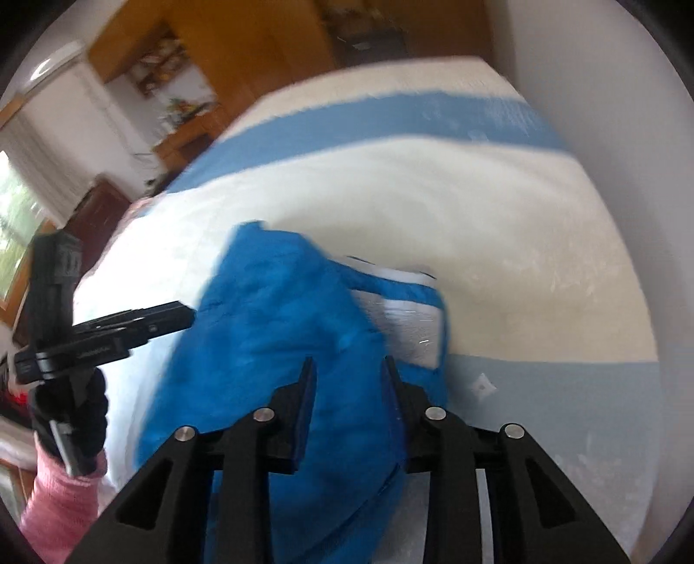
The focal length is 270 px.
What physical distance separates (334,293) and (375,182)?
203 millimetres

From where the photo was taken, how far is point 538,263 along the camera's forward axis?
0.691ft

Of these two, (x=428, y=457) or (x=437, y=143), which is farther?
(x=437, y=143)

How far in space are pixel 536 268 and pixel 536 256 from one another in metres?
0.015

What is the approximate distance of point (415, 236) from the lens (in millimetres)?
269

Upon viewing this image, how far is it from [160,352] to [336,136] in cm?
47.7

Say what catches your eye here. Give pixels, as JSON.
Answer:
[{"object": "pink sleeve", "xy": [57, 499]}]

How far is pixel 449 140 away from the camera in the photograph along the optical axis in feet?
1.129

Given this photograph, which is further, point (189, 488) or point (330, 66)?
point (330, 66)

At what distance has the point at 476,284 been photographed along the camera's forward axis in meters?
0.222

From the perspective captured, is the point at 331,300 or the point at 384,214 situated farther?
the point at 384,214

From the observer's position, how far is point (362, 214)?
12.21 inches

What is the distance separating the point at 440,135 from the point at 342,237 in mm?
253

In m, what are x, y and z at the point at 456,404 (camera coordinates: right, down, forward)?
(0.083, 0.084, 0.179)

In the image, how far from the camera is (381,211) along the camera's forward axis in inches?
11.97

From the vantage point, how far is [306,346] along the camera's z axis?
0.634 ft

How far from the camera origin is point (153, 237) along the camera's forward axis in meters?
0.512

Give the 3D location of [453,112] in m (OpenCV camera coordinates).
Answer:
(0.204, -0.347, 0.393)
